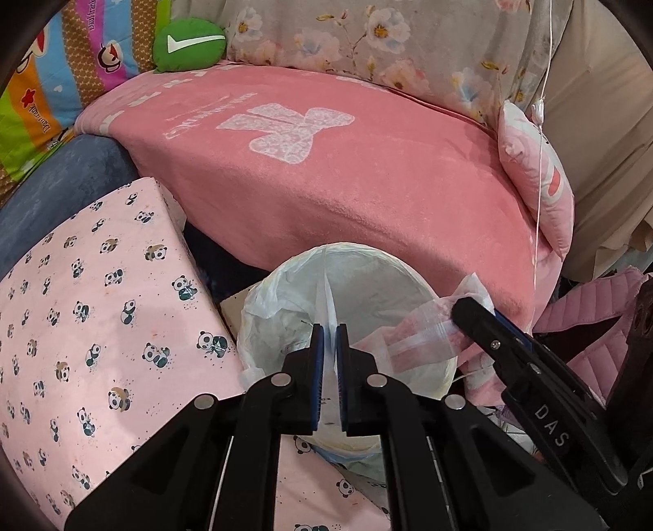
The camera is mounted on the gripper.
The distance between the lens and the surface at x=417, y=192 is 38.6 centimeters.
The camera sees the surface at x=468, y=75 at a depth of 55.2 centimeters.
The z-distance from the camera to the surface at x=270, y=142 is 38.8 centimeters.
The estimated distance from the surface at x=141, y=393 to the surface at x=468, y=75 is 106.6 centimeters.
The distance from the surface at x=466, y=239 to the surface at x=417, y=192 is 11.0 centimeters.
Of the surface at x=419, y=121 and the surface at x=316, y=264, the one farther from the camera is the surface at x=419, y=121.
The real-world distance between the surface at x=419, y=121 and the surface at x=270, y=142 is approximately 44.0 centimeters.
